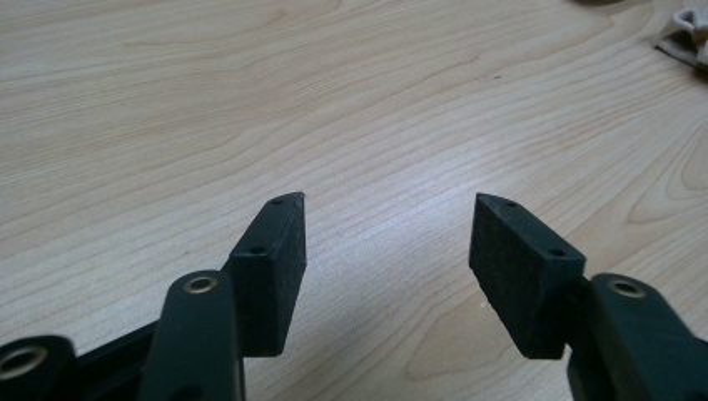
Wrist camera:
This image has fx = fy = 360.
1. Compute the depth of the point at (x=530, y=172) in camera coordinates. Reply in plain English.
Approximately 18.2 cm.
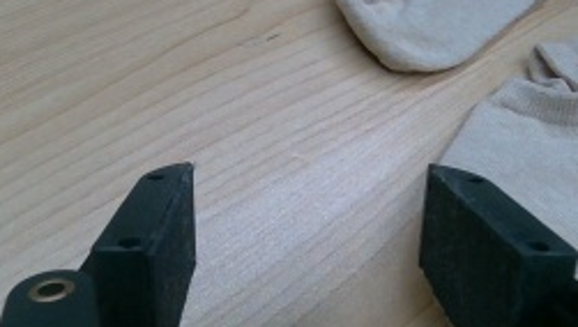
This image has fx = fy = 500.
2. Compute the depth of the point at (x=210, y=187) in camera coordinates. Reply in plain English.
Approximately 16.4 cm.
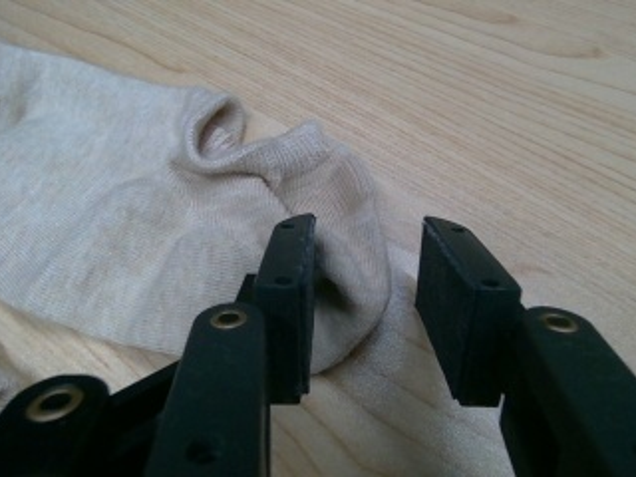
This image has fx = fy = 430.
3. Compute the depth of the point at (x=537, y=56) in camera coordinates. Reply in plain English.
Approximately 15.2 cm.
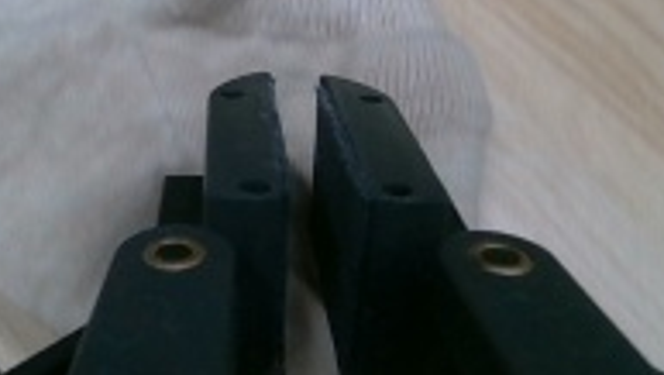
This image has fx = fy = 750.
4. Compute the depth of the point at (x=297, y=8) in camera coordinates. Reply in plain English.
Approximately 10.7 cm.
